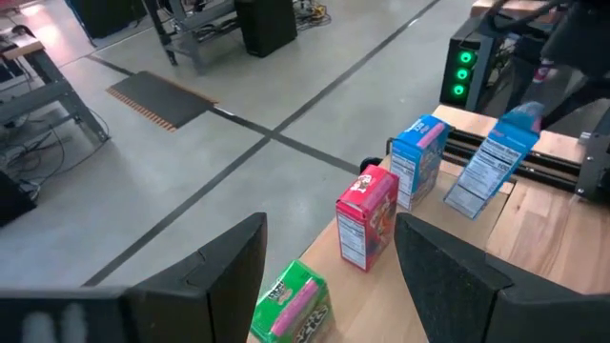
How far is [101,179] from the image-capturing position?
2.23 metres

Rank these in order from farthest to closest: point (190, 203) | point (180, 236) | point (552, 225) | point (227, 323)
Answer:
point (190, 203) → point (180, 236) → point (552, 225) → point (227, 323)

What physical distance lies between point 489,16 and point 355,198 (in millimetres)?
218

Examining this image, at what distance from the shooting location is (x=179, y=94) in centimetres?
297.2

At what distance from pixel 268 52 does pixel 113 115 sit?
1664mm

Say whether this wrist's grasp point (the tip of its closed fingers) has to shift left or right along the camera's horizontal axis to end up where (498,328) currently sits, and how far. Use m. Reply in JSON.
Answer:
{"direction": "right", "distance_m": 0.026}

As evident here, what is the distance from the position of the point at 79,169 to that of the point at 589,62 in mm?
2893

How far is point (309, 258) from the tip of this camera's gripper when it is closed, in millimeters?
333

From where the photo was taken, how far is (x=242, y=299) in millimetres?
78

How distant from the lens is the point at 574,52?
235mm

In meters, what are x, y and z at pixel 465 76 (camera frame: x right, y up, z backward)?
(1.070, 0.657, -2.065)

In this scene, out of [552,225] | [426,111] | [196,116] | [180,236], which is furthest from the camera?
[196,116]

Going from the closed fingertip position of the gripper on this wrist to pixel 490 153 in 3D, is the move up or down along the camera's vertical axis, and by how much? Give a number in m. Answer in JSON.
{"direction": "up", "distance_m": 0.040}

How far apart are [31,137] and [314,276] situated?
307.8 centimetres

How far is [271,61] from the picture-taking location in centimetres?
324.8

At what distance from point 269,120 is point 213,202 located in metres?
0.87

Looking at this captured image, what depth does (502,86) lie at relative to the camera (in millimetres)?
2050

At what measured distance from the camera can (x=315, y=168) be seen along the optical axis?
201.5cm

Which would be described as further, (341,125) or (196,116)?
(196,116)

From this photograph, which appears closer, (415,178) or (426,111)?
(415,178)

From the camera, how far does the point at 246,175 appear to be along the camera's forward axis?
6.731 feet

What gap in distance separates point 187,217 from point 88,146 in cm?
138.3

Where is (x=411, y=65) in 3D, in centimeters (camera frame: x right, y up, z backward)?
(95.3, 99.4, -280.6)

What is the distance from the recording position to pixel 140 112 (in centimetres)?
284.7

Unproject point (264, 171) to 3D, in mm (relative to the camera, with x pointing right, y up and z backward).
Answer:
(-281, 14, -2051)

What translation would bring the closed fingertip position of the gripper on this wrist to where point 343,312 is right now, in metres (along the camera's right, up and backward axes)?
(0.034, -0.148, -0.262)
